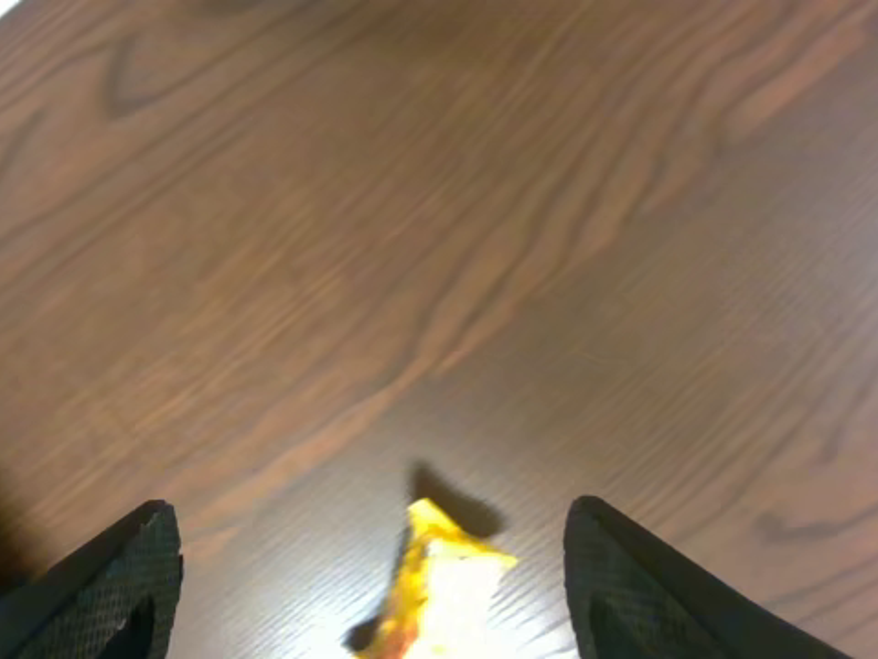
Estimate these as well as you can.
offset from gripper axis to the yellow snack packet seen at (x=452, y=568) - Right by 5 cm / down by 18 cm
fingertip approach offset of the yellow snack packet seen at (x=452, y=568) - 17 cm
